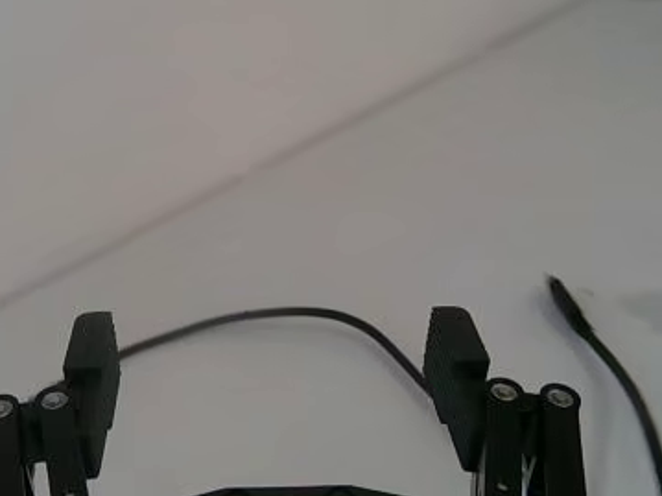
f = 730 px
Question: For my depth test, please say which of point (554, 28) and point (415, 30) is the farther object.
Answer: Point (554, 28).

Question: Which one is closer to the lens, point (456, 336) or point (141, 436), in this image?
Answer: Point (456, 336).

Question: Which is nearer to the camera, would you say: point (506, 340) or point (329, 137)?
Answer: Point (506, 340).

